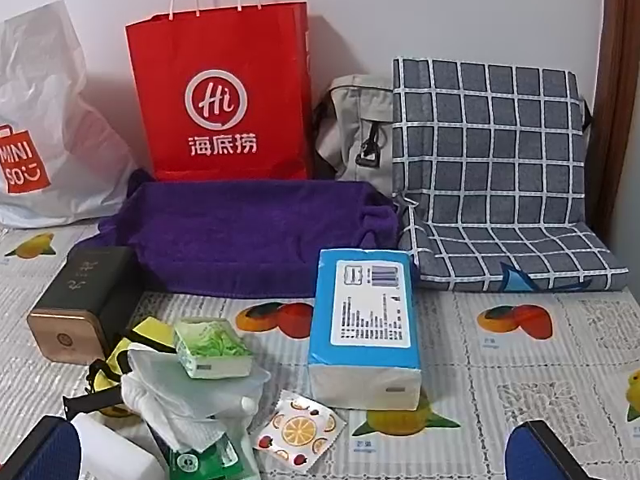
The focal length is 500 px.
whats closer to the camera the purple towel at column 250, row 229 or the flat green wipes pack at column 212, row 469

flat green wipes pack

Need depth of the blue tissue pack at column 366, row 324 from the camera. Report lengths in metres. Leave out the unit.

0.412

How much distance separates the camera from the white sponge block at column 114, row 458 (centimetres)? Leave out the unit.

32.6

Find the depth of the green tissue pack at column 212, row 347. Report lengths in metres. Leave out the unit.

0.406

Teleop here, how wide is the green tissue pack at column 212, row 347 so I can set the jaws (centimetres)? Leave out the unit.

6.1

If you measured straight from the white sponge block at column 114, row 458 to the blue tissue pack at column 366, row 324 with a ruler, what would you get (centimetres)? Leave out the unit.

22.6

